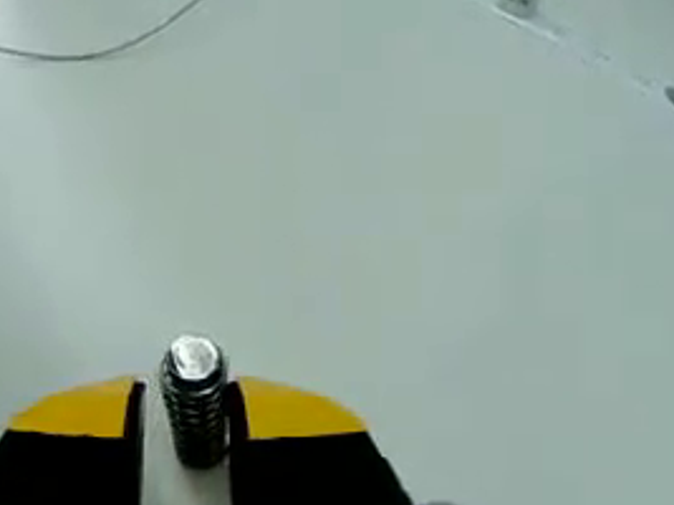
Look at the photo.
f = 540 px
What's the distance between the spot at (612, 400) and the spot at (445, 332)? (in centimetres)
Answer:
7.4 cm
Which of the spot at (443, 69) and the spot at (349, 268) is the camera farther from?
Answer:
The spot at (443, 69)
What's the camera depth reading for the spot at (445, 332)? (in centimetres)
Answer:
19.4 cm
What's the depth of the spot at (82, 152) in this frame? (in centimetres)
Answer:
23.1 cm
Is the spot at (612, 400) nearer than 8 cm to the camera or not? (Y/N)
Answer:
N
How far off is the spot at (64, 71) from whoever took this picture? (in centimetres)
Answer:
27.7 cm
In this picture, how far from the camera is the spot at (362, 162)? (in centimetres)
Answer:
25.2 cm
